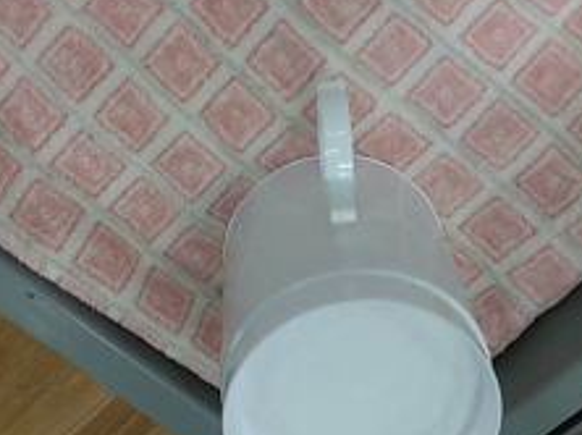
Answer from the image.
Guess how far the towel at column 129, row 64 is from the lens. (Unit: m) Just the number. 0.236
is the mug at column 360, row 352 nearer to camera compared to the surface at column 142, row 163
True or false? true
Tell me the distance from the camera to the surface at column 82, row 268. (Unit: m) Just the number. 0.244
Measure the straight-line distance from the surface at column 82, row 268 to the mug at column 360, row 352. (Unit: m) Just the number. 0.098
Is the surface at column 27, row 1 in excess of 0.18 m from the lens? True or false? true
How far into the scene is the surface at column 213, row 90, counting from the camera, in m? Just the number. 0.236
